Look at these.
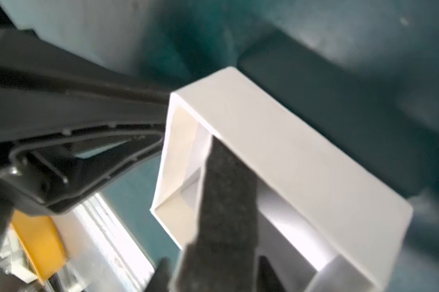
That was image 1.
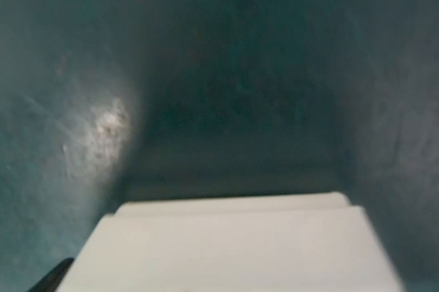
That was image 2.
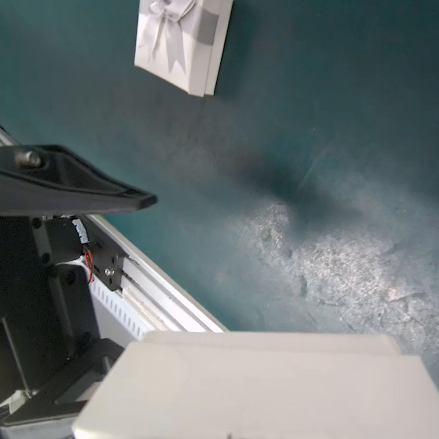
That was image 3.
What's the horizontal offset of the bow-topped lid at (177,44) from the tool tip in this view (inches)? left: 2.7 inches
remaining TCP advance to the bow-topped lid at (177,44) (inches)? 8.7 inches
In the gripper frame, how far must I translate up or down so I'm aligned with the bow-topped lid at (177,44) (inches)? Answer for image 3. up: 4.9 inches
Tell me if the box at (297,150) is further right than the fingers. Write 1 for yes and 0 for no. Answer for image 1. 1
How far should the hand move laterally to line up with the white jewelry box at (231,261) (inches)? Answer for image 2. right: 0.2 inches
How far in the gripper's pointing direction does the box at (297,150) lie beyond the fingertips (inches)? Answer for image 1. 0.4 inches
